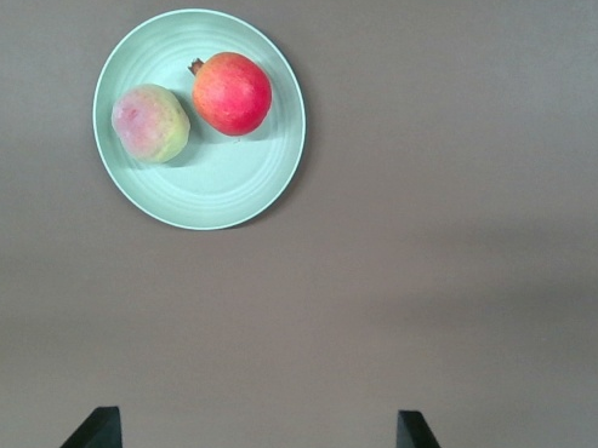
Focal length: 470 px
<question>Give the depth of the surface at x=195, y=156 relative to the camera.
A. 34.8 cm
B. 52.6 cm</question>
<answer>B</answer>
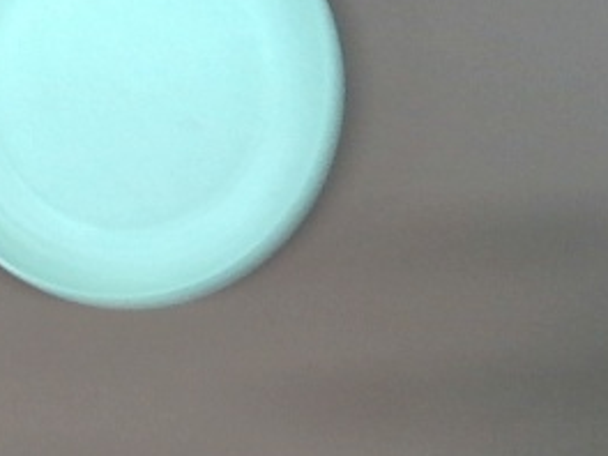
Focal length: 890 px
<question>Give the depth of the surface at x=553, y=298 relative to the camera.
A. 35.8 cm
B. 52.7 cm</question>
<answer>B</answer>
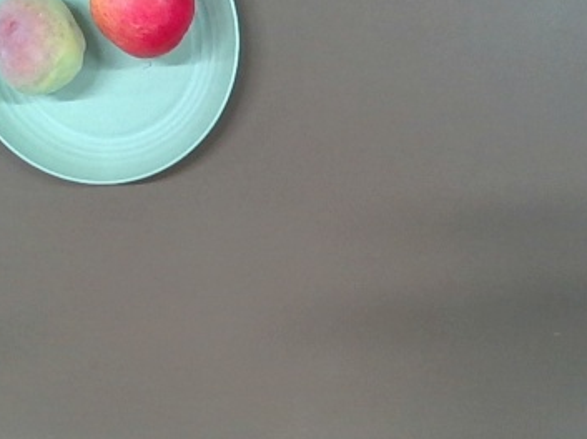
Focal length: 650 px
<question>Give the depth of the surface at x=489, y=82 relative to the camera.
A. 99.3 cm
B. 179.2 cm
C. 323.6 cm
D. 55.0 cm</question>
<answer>D</answer>
